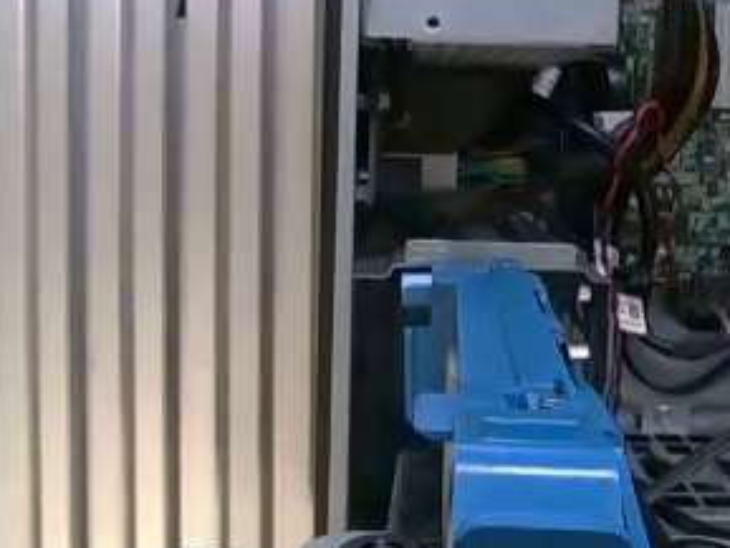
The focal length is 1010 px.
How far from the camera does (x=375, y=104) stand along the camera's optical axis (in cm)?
27.9

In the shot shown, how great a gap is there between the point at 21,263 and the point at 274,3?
0.159m

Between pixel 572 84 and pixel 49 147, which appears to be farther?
pixel 49 147

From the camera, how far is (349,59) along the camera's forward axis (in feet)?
0.811

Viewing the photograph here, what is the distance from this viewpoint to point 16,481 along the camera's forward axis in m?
0.461

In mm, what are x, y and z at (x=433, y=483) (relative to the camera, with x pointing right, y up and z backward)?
(9, -28, -138)

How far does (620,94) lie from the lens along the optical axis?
1.180ft

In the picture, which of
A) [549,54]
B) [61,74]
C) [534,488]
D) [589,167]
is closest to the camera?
[534,488]

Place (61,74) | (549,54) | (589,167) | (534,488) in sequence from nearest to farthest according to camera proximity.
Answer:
(534,488) < (549,54) < (589,167) < (61,74)

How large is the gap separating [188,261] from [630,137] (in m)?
0.206

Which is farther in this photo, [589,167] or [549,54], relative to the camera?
[589,167]

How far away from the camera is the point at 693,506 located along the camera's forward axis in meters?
0.361

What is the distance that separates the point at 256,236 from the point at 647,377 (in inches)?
7.04

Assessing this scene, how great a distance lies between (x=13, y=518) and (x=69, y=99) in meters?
0.188

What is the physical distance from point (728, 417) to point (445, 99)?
0.196 meters

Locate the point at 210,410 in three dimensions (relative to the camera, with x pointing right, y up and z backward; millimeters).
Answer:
(-67, -60, -455)

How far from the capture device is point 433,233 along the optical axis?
0.278m

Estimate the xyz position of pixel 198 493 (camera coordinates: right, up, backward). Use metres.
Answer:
(-0.074, -0.097, -0.462)

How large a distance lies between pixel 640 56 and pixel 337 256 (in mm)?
171

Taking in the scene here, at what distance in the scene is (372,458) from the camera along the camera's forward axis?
275mm

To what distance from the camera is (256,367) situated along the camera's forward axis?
1.481 feet

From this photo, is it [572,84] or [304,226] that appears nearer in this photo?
[572,84]

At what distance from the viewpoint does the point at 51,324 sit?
1.481 feet
